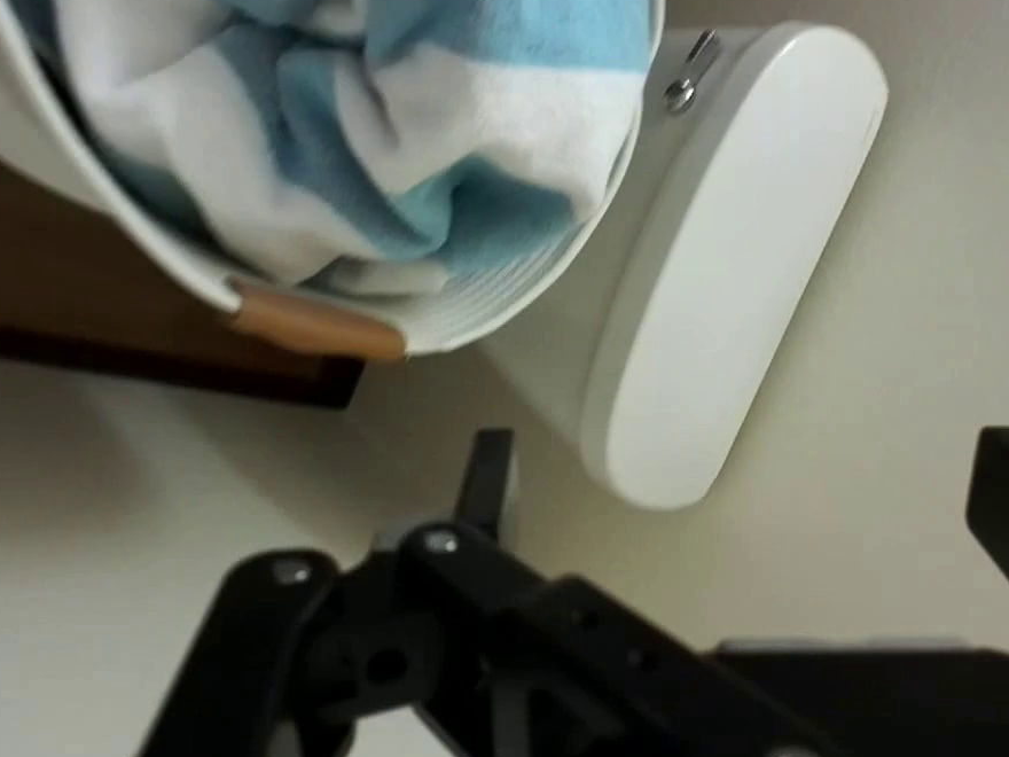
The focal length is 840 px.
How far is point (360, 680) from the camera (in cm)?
11.3
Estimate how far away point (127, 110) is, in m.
0.452
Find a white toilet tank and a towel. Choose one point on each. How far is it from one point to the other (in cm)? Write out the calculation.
White toilet tank: pixel (636, 352), depth ~ 75.3 cm
Towel: pixel (361, 117), depth ~ 46.5 cm
Gap in the image plane ~ 20.6 cm
Depth gap = 75.3 - 46.5 = 28.8 cm
Straight-line distance = sqrt(gap in the image plane**2 + depth gap**2) = sqrt(20.6**2 + 28.8**2) = 35.4 cm
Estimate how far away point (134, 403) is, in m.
1.075
